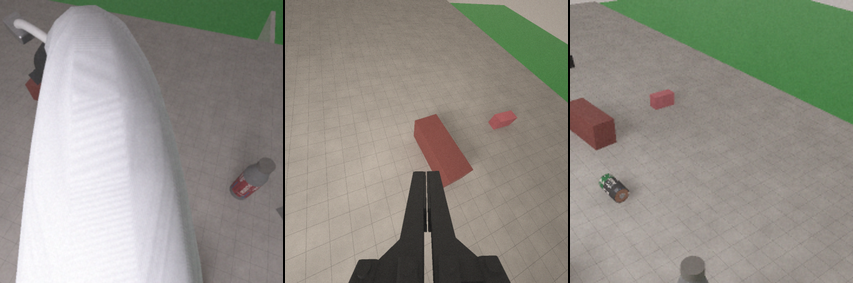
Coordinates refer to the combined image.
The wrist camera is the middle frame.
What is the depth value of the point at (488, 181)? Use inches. 11.9 in
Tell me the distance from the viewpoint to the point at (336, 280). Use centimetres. 19.6 cm
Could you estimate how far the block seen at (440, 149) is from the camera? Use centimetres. 25.5 cm
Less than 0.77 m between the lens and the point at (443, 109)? yep
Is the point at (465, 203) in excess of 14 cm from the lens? yep
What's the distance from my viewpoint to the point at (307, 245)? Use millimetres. 210 mm
